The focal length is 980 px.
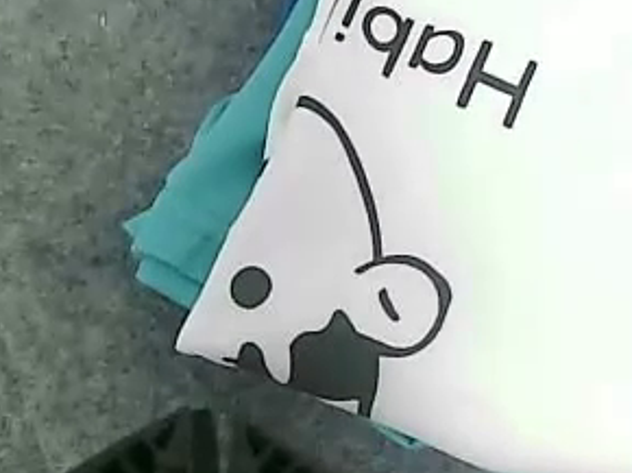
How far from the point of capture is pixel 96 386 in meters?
0.281

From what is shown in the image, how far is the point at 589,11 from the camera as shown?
26.4cm

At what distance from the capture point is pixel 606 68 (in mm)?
263

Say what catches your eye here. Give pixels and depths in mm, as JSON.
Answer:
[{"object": "white printed shirt", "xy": [548, 149], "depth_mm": 257}]

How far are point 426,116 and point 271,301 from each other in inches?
2.57

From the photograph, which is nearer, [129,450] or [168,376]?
[129,450]

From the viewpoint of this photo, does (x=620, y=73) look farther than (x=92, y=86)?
No

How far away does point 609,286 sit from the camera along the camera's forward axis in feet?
0.802

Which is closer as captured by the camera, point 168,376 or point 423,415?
point 423,415

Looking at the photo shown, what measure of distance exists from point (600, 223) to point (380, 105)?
6.3 cm

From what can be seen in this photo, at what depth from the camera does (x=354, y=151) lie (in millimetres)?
253

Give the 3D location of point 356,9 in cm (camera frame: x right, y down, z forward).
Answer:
(1.1, -6.0, 26.3)

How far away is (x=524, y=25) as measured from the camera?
26.2 centimetres

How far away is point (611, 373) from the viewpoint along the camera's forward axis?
23.6cm

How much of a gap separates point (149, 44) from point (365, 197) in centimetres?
10.3

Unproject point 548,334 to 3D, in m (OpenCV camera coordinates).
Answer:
(0.056, 0.024, 0.237)

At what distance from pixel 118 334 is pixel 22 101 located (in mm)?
77

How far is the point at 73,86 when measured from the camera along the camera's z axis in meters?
0.303
